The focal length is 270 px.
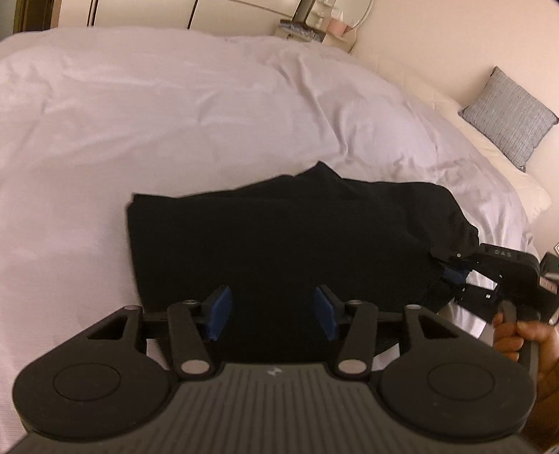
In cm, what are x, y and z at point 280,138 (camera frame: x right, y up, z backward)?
(0.2, 16.6, -48.4)

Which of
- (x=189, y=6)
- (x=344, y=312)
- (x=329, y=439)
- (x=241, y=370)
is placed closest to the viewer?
(x=329, y=439)

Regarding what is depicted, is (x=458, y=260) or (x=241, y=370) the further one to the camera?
(x=458, y=260)

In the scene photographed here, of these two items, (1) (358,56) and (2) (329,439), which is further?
(1) (358,56)

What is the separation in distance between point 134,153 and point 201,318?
0.303 metres

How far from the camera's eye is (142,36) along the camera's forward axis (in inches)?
27.28

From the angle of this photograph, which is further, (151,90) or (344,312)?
(151,90)

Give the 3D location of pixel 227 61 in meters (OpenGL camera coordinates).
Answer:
(-0.160, 0.513, -0.703)

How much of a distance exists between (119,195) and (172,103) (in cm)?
28.5

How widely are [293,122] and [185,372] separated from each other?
21.65 inches

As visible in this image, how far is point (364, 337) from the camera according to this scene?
0.244ft

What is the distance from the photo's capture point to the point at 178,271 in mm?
191

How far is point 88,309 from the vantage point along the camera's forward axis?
6.00 inches

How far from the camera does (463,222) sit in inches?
16.42

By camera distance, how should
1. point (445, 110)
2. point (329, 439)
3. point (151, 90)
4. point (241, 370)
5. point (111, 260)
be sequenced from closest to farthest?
1. point (329, 439)
2. point (241, 370)
3. point (111, 260)
4. point (151, 90)
5. point (445, 110)

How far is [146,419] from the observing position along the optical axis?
40 mm

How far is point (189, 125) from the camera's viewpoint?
41.0cm

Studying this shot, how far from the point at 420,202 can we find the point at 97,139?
514 millimetres

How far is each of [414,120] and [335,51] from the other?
2.894ft

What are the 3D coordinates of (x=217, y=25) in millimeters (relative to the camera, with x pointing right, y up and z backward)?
(-534, 1742, -1779)

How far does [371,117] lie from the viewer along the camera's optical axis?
61.4cm

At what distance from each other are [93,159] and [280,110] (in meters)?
0.419

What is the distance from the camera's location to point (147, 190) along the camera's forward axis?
0.887 feet
